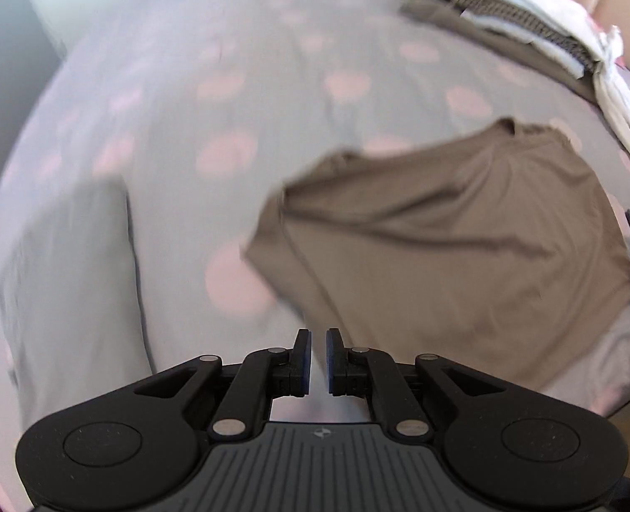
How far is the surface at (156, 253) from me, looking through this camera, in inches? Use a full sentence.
Along the camera's viewing axis, the surface at (156, 253) is 11.1 inches out.
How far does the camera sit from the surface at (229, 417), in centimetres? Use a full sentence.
The surface at (229, 417) lies at roughly 6.3 centimetres from the camera.
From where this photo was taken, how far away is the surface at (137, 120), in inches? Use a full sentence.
The distance between the lens and the surface at (137, 120) is 15.2 inches.
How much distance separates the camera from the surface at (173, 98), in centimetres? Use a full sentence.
The surface at (173, 98) appears at a camera distance of 40.0 centimetres.
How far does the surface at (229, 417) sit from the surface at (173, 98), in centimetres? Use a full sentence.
Going straight from the surface at (173, 98) to the surface at (229, 417) covers 48.0 centimetres.
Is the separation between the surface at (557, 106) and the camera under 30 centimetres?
No
